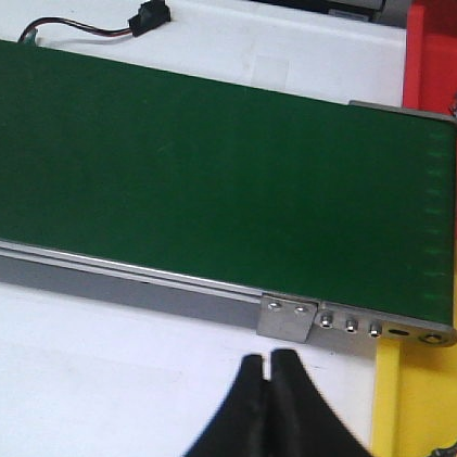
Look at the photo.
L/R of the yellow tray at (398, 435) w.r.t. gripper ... right
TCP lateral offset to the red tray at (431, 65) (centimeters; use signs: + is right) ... +15
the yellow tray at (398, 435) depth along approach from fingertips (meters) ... 0.17
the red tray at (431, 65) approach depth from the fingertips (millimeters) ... 416
